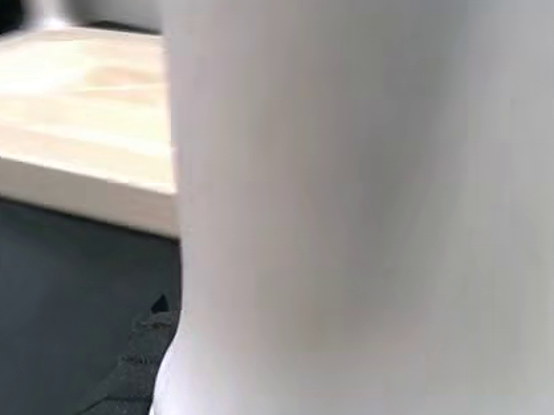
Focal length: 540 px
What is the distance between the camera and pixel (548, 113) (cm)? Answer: 5.8
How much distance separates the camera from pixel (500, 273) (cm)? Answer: 5.9
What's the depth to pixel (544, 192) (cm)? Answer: 6.1
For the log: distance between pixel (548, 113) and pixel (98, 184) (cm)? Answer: 33.6
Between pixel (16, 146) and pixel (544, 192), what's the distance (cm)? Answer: 40.4
